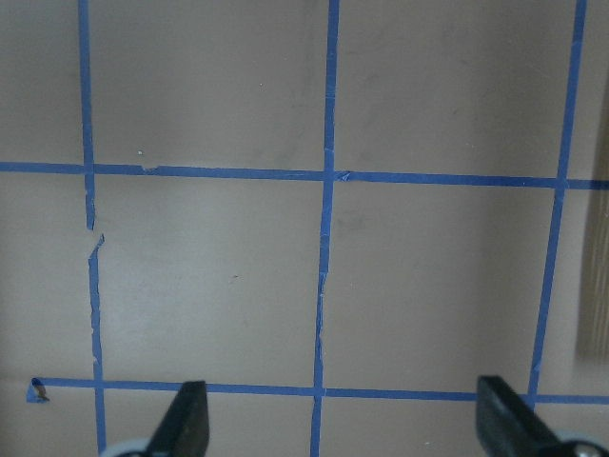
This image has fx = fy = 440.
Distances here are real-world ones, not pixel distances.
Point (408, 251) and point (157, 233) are 27 cm apart.
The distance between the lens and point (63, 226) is 46 cm.
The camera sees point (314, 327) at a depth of 48 cm.
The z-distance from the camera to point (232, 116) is 44 cm.
